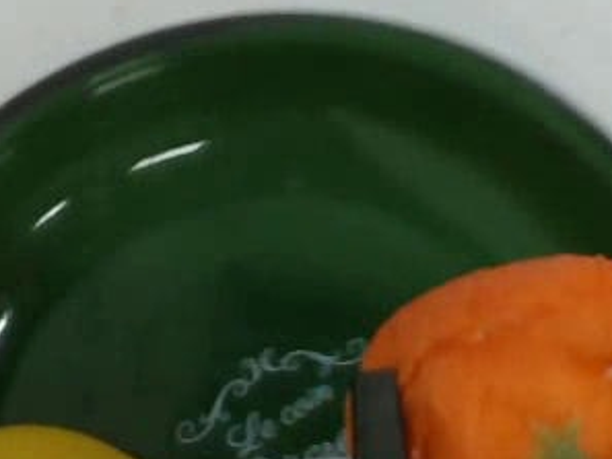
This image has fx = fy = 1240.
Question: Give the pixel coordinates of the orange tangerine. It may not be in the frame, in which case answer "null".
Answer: 563,433

